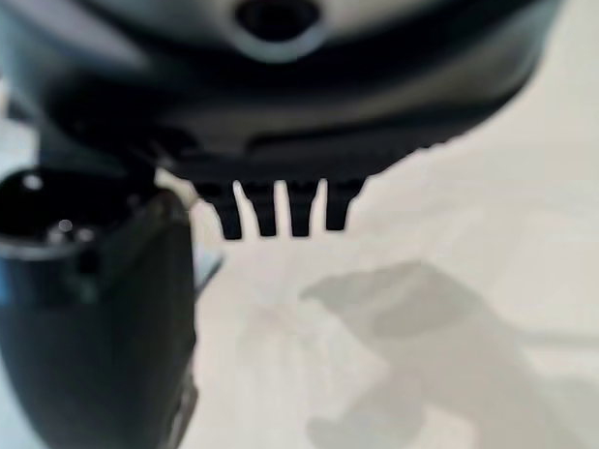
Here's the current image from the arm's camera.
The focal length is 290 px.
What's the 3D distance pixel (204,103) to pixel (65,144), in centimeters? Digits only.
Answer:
3.4
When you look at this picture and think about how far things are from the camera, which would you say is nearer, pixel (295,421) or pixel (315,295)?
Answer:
pixel (295,421)
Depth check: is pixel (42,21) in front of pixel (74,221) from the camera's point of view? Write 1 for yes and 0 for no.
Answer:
1
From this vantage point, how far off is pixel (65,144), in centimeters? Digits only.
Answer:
6.2
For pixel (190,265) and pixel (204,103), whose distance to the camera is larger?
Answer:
pixel (190,265)
